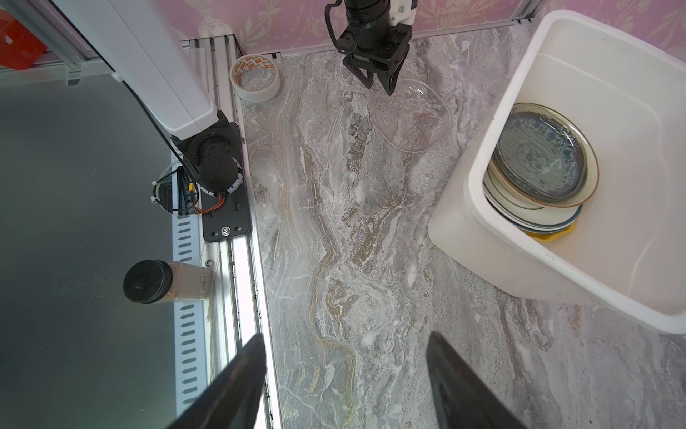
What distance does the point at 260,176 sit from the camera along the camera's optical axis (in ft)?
1.38

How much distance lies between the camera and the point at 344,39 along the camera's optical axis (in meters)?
0.37

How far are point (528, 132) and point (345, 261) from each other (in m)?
0.37

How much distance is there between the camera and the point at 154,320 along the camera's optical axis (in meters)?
0.34

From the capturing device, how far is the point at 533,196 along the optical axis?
1.172 ft

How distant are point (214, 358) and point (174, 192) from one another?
0.823 feet

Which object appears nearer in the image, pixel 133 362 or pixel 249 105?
pixel 133 362

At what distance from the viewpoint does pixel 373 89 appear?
19.26 inches

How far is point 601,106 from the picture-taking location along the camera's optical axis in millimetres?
371

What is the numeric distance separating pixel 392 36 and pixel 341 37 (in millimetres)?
84

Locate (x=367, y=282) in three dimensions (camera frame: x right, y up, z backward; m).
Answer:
(0.035, -0.107, -0.376)

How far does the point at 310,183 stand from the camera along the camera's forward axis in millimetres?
421

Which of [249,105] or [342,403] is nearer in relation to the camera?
[342,403]

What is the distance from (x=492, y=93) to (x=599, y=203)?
0.890 feet

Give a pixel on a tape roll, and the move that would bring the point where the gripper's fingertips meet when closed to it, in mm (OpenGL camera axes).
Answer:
[256,77], offset (-177, 296, -387)

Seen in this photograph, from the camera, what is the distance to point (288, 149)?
43.8 centimetres

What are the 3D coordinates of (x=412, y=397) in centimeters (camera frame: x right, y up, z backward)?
(9.2, -24.5, -33.4)

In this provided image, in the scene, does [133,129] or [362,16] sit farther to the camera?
[133,129]
